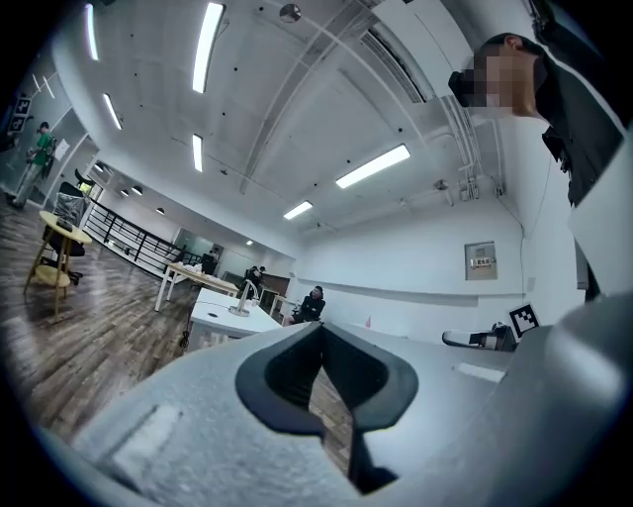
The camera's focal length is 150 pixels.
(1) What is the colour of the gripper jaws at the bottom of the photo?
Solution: The gripper jaws are black.
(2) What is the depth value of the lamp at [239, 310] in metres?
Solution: 0.93 m.
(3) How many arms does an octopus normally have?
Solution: An octopus normally has eight arms.
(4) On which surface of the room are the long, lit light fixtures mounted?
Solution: The long, lit light fixtures are mounted on the ceiling.
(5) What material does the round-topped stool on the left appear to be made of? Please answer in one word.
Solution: Wood
